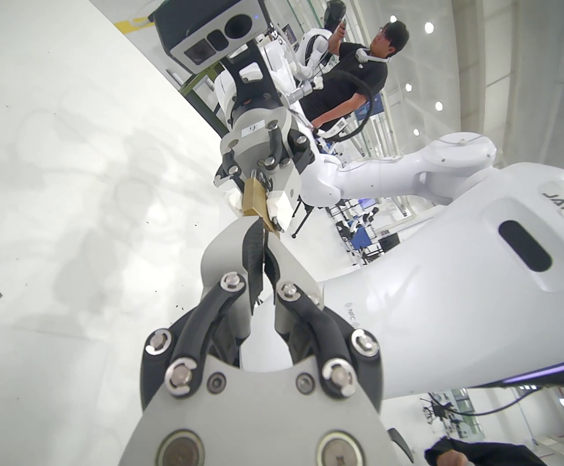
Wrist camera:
If I'm looking through this camera, how far away is the key @ (270, 227)? Give it in centimetres.
Maybe 13.5cm.
What distance separates the spot at (123, 166) from the camera? Give it in centimetres.
I'd estimate 30.1cm.
between the spot at (133, 112) and the padlock @ (254, 198) which is further from camera
The spot at (133, 112) lies farther out.
